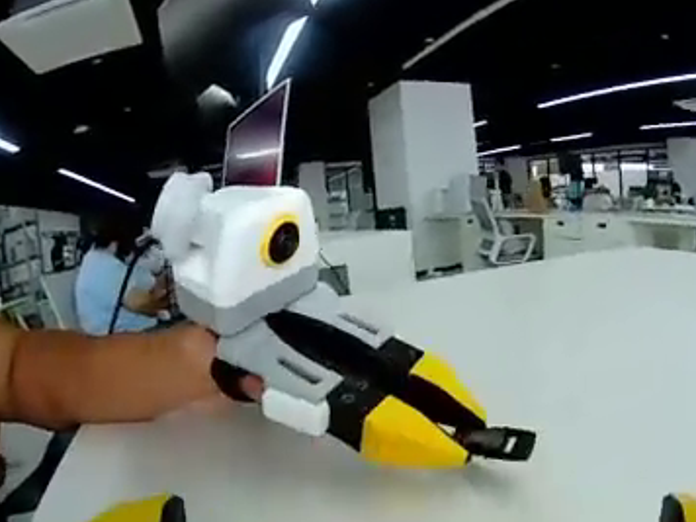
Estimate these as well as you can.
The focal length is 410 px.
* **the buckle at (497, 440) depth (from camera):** 0.16 metres
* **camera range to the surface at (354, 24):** 3.41 metres
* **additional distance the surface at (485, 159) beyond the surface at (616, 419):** 5.53 metres
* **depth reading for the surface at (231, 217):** 0.19 metres
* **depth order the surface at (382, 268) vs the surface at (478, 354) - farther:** the surface at (382, 268)
